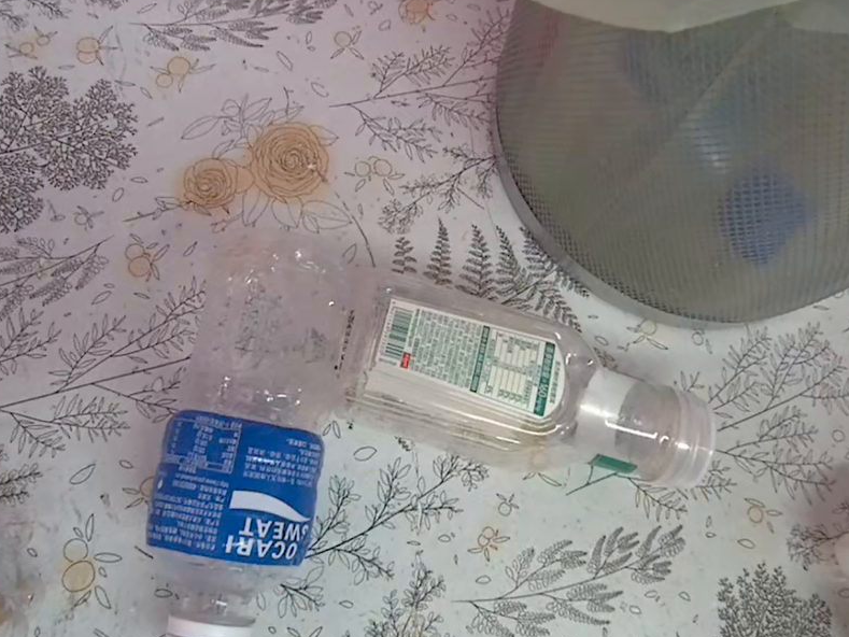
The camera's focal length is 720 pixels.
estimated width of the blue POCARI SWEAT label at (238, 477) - 5.9 cm.
